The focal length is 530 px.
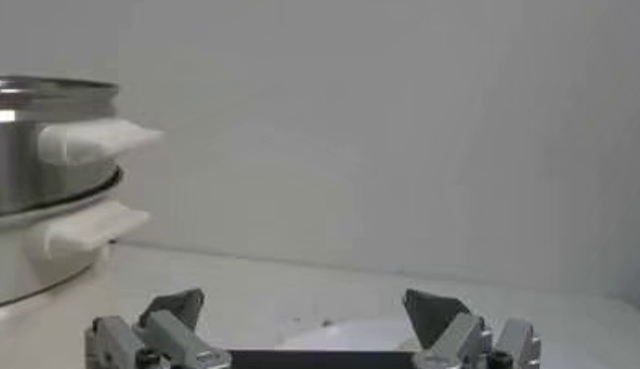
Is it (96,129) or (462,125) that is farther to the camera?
(462,125)

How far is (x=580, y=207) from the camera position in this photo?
24.67 inches

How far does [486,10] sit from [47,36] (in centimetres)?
53.8

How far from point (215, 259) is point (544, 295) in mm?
400

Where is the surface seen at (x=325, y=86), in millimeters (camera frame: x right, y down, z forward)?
(6, -115, 630)

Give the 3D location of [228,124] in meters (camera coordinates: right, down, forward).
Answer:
(-0.115, -0.074, 0.652)

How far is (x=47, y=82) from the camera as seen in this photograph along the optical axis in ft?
1.601

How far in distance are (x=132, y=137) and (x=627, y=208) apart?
21.53 inches

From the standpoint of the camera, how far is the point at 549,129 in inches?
24.05

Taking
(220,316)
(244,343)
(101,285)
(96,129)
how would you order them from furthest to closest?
1. (220,316)
2. (244,343)
3. (101,285)
4. (96,129)

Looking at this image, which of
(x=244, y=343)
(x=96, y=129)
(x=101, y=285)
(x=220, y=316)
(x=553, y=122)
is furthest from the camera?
(x=553, y=122)

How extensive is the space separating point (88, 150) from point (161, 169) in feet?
1.218

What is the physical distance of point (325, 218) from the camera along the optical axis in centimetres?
66.4

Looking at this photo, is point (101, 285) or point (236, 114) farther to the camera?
point (236, 114)

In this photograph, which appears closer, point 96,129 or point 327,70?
point 96,129

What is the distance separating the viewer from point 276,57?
2.067ft

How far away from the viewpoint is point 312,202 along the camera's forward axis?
2.170 feet

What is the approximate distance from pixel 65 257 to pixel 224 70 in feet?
1.152

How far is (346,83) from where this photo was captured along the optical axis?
2.053 ft

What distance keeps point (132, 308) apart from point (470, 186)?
0.400 m

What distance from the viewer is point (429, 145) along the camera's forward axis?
24.79 inches

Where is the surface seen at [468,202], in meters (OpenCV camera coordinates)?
(0.173, 0.021, 0.640)

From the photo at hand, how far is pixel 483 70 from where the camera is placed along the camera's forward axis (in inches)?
23.84
